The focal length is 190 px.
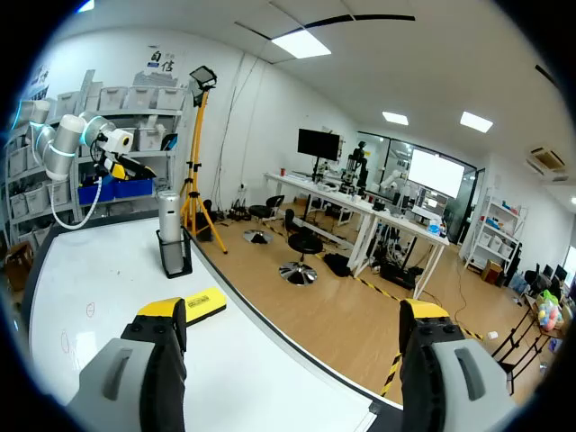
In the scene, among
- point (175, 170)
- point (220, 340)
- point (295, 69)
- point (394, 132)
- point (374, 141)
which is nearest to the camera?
point (220, 340)

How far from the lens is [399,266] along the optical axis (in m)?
2.20

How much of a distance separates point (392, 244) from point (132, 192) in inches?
131.31

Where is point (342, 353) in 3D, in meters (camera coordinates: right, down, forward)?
(0.329, 0.881, 1.003)

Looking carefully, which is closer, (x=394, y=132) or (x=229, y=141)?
(x=229, y=141)

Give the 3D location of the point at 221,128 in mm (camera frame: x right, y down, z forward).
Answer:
(-1017, -1319, 2358)

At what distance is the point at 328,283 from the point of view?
174.9 cm

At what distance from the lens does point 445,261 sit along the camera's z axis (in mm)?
2683

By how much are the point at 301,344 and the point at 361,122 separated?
5922 mm

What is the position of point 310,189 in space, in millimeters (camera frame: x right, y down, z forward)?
(193, -347, 2112)

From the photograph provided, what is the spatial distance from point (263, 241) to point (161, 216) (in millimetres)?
1981

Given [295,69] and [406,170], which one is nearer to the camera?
[295,69]

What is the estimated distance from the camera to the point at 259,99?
8.561 ft

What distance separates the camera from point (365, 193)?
318.7 cm

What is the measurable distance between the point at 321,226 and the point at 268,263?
1.49 metres

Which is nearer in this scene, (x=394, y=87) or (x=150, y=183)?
(x=150, y=183)

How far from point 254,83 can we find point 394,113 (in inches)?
122.73

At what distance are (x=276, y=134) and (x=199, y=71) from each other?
2134 mm

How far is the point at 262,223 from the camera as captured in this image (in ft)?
9.21

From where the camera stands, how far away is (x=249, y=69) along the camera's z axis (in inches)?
87.54

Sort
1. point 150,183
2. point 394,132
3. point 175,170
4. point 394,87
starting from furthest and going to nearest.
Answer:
point 394,132
point 394,87
point 175,170
point 150,183

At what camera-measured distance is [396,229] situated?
8.962ft

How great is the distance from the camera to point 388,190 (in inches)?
116.26
